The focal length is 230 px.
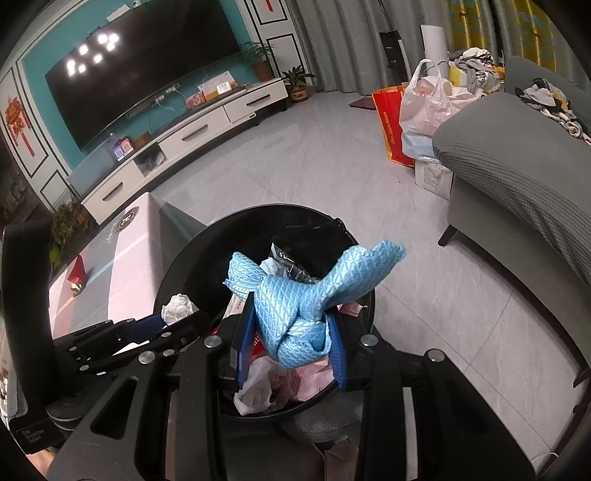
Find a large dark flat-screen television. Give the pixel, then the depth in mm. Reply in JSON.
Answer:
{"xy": [144, 78], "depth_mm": 1223}

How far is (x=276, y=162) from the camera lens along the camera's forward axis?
1.260 meters

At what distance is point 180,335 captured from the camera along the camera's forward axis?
13.0cm

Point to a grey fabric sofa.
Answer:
[517, 163]

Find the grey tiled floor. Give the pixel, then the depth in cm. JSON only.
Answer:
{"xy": [296, 163], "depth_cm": 119.1}

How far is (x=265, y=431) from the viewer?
21.9cm

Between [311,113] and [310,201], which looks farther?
[311,113]

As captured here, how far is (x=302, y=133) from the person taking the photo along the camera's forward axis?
4.744ft

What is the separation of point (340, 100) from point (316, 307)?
85.61 inches

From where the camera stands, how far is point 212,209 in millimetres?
1134

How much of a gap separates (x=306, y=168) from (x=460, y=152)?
0.847 m

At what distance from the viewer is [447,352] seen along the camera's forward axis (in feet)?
1.393

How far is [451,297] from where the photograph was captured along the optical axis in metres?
0.510

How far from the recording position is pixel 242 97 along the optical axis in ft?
5.302

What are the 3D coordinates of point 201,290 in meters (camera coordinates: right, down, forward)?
(-0.120, 0.066, 0.278)

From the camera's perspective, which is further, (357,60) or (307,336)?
(357,60)

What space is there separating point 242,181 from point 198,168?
2.015ft

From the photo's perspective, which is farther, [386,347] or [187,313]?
[187,313]

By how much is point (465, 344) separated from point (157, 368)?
25.59 inches

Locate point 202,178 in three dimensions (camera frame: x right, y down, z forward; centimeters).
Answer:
(-61.7, -42.5, 144.0)
